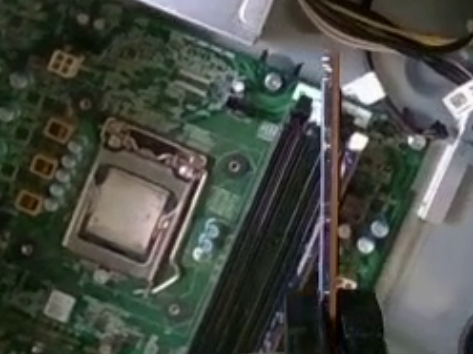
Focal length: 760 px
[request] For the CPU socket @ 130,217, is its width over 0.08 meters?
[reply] no
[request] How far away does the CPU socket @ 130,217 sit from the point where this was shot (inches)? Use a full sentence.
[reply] The CPU socket @ 130,217 lies at roughly 13.8 inches from the camera.
